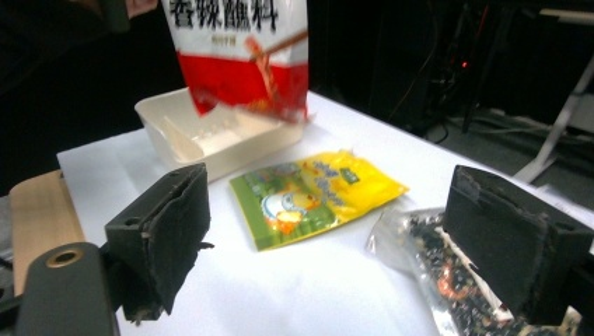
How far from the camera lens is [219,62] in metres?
0.250

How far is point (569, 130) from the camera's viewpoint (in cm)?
161.4

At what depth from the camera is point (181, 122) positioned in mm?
497

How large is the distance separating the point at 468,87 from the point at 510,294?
2104mm

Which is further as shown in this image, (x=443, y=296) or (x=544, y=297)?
(x=443, y=296)

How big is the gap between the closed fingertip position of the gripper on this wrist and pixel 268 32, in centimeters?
14.4

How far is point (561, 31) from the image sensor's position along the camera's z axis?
153.7cm

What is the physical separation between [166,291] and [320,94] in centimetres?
164.7

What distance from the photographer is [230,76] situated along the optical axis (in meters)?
0.249

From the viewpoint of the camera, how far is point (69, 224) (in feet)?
1.293

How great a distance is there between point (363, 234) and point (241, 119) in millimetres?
311

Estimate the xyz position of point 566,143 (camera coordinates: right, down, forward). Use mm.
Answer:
(1442, -127, 1612)

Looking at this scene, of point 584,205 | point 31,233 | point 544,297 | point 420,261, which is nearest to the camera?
point 544,297

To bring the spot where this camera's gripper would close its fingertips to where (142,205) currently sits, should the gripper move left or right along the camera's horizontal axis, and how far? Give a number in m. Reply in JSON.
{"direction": "left", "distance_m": 0.043}

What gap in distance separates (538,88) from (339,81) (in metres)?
1.145

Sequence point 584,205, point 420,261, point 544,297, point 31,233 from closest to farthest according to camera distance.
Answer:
point 544,297, point 420,261, point 31,233, point 584,205

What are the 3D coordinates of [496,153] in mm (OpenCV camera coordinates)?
(1082, -75, 1635)

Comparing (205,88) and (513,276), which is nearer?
(513,276)

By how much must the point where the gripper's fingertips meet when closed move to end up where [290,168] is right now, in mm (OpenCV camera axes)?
(-17, -5, 311)

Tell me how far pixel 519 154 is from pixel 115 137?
1.853 m

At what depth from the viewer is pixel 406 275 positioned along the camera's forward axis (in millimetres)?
307

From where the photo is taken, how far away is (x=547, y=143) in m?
1.429

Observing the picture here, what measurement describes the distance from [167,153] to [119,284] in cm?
38.6

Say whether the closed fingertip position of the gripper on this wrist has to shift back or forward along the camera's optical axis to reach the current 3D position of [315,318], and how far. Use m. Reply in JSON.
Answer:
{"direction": "forward", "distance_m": 0.160}

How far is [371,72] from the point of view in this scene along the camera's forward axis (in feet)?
5.077

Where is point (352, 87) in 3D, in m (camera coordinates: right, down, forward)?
(0.305, -0.435, 1.659)

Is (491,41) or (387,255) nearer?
(387,255)
